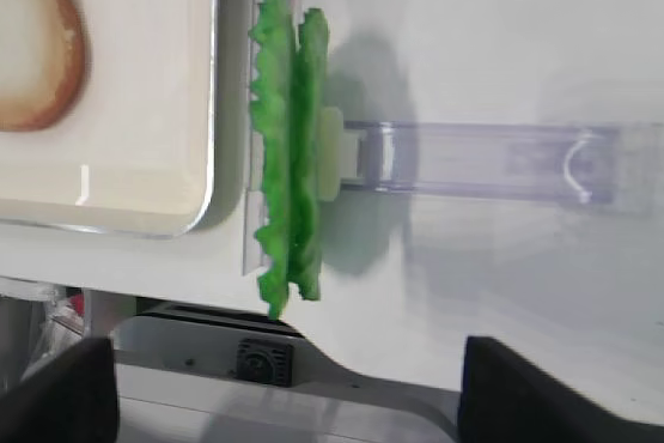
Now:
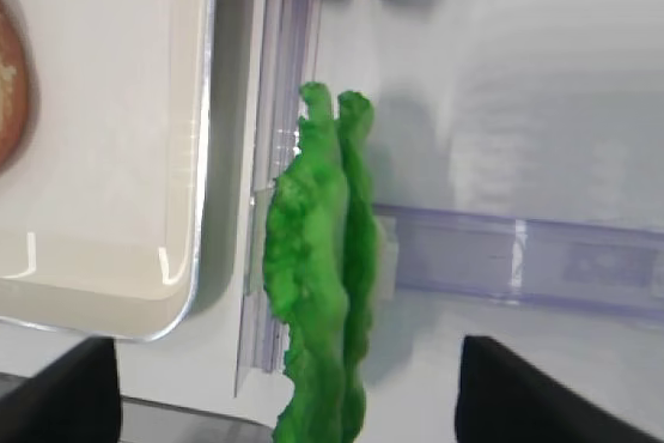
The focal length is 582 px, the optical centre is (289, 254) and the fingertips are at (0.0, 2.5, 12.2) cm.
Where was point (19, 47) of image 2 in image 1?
[76, 15]
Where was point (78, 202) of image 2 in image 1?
[121, 138]
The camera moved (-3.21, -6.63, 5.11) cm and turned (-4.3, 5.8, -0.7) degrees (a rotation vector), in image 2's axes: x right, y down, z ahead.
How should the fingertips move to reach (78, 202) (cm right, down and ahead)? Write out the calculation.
Same point in image 1: (121, 138)
Lens distortion: small
With the camera's turn undone = (121, 138) rotated by (4.3, -5.8, 0.7) degrees = (53, 84)
Parallax in y = 84 - 202 = -118 px
Pixels from centre = 84 - 254 = -170 px
Depth = (focal length * move down - pixels from centre * move ahead) / parallax = (582 * (-6.63) - (-170) * 5.11) / (-118) = (-3858.66 - (-868.7)) / (-118) = -2989.96 / (-118) = 25.3 cm
Right of the camera = (x - centre x) * depth / focal length = (78 - 289) * 25.3 / 582 = -9.2 cm
Down from the camera = (y - centre y) * depth / focal length = (202 - 254) * 25.3 / 582 = -2.3 cm
From the fingertips = (right, down, depth) - fingertips = (-9.2, -2.3, 25.3) - (0.0, 2.5, 12.2) = (-9.2, -4.8, 13.1) cm
If I closed now, would that point be between the fingertips? no
